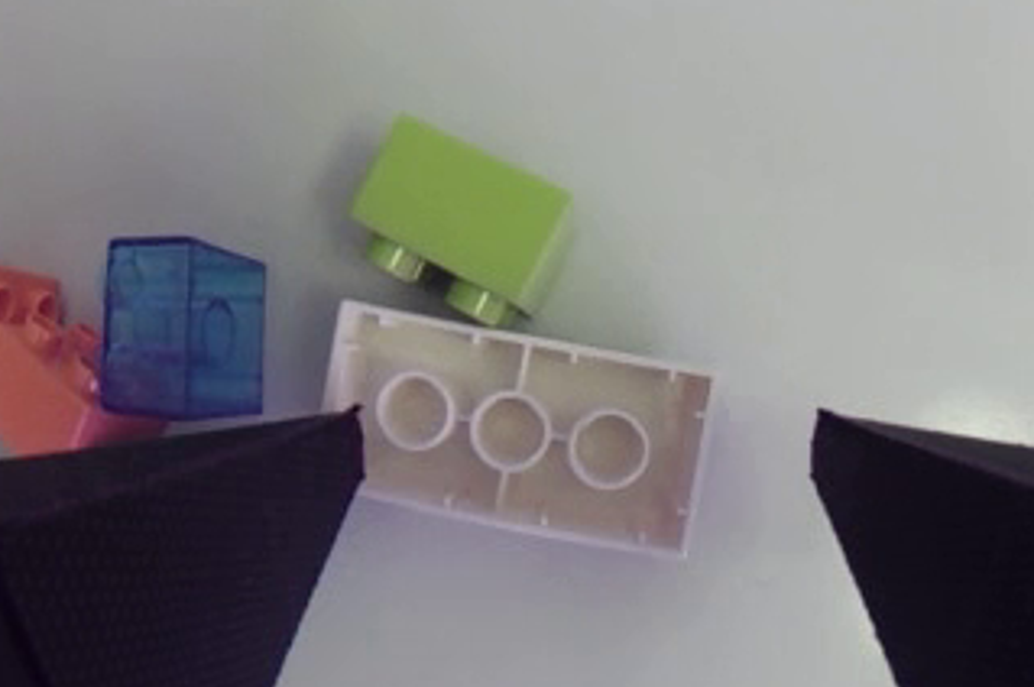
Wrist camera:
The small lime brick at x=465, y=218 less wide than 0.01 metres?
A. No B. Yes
A.
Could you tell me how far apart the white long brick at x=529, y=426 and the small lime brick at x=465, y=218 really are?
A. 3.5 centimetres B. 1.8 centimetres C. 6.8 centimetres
A.
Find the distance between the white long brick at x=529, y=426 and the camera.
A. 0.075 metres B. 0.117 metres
B.
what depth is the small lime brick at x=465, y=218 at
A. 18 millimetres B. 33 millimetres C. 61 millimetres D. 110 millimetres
D.
